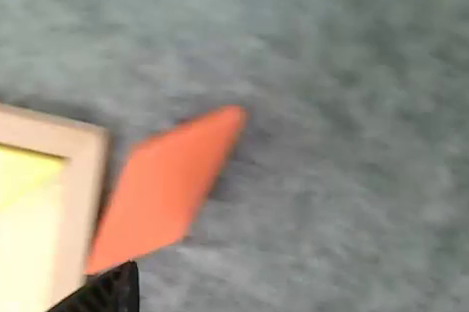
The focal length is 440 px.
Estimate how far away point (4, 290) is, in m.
0.17
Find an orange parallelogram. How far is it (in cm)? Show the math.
Pixel: (167, 188)
Opposite edges: (122, 167), (197, 209)
Apparent size = √((197 - 122)² + (209 - 167)²) = 86 px
Physical size ≈ 2.7 cm
Distance = focal length × physical size / apparent size = 440 × 2.7 / 86 = 13.8 cm
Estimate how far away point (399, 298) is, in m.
0.17
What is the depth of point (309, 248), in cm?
15.8
